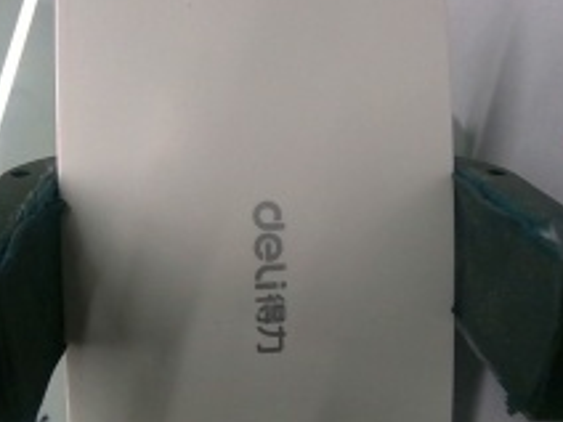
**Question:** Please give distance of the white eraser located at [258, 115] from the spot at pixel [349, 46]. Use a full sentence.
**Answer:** As the crow flies, the white eraser located at [258, 115] to the spot at pixel [349, 46] is 0.016 m.

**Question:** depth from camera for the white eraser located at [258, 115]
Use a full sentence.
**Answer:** Seen from the camera, the white eraser located at [258, 115] lies at a depth of 0.083 m.

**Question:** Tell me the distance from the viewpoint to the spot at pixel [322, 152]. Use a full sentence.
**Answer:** In this image, the depth of the spot at pixel [322, 152] is roughly 0.085 m.

